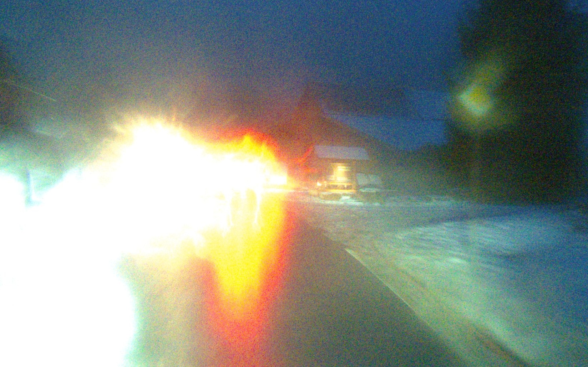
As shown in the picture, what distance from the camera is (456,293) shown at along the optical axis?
256 inches

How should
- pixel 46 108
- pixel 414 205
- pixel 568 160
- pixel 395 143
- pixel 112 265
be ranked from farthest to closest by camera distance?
pixel 46 108 → pixel 395 143 → pixel 568 160 → pixel 414 205 → pixel 112 265

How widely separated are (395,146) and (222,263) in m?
25.9

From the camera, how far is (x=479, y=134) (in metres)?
26.4

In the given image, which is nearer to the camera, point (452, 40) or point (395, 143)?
point (452, 40)

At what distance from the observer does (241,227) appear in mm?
25750

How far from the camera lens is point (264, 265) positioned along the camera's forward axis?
935cm

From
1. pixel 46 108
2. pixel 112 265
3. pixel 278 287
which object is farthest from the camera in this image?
pixel 46 108

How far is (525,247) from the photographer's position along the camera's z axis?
13.3 metres

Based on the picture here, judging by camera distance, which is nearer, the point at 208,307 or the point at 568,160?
the point at 208,307

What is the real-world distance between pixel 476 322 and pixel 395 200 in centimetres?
2034

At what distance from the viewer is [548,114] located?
82.7 ft

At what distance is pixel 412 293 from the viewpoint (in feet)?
23.5

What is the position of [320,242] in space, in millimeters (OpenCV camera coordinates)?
(554, 1192, 12234)

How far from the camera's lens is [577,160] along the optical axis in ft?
99.1

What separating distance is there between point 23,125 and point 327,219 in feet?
100

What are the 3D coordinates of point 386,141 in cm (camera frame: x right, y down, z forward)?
(575, -250, 3560)

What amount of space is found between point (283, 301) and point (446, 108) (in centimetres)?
374

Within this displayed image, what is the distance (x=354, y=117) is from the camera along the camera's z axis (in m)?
44.9

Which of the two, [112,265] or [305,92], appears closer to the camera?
[112,265]

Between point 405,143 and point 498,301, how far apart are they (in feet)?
98.7

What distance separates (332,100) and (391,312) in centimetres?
4288

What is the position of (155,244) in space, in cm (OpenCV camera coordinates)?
(-287, 120, 1191)
